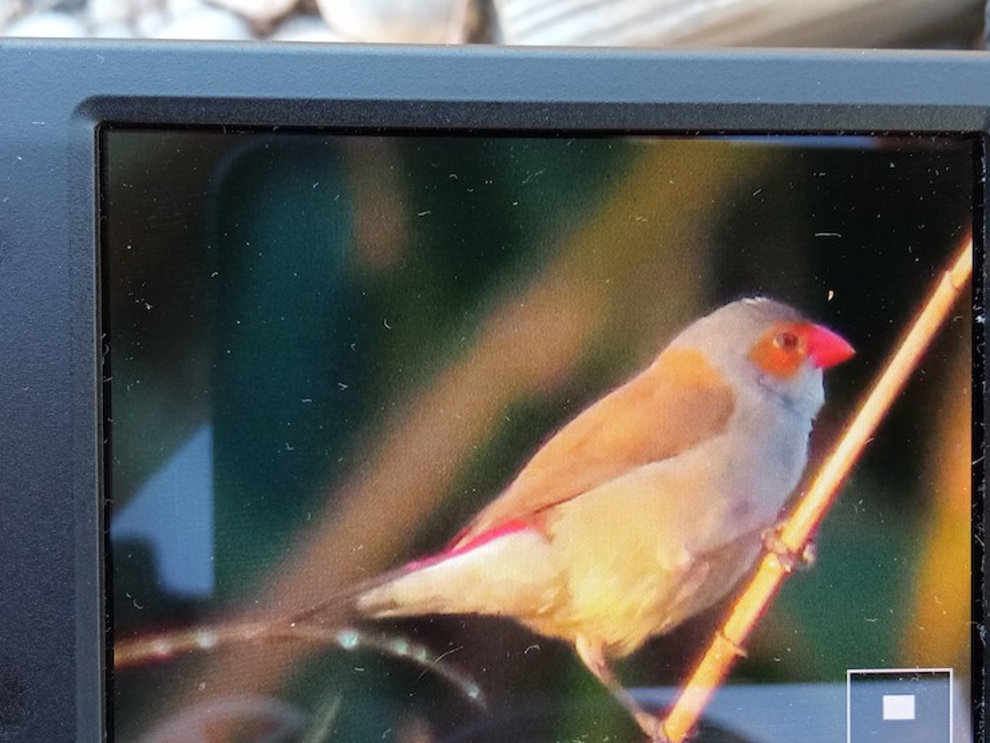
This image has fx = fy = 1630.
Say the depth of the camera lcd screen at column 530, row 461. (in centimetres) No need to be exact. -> 11 centimetres
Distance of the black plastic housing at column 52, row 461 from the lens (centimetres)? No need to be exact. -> 11 centimetres
